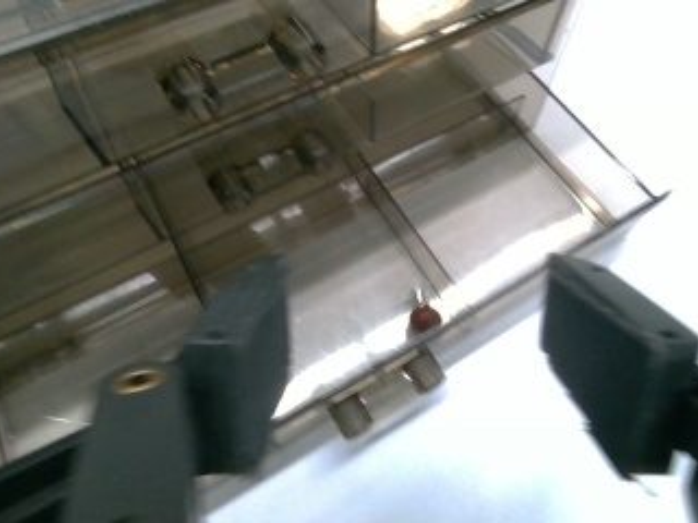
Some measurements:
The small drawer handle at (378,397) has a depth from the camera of 13.8 cm.
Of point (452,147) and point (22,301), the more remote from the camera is point (452,147).
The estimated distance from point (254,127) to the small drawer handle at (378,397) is 8.2 cm.
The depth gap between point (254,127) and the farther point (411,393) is 3.3 cm.
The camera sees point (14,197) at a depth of 10.3 cm.
